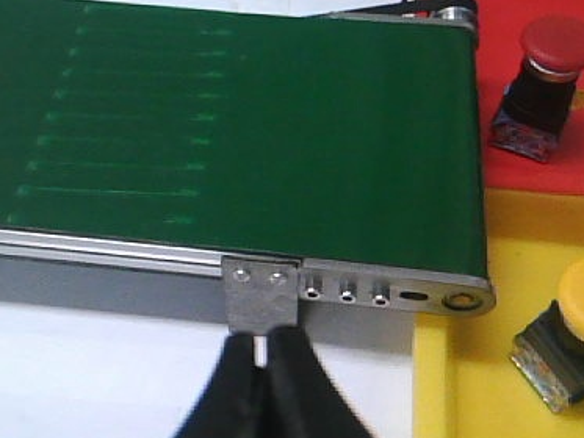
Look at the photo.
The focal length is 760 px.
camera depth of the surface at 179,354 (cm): 37.3
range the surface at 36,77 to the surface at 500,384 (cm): 26.7
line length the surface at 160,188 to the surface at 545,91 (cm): 20.2
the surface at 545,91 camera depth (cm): 39.4
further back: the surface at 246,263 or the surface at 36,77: surface at 36,77
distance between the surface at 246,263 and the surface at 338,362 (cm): 8.0
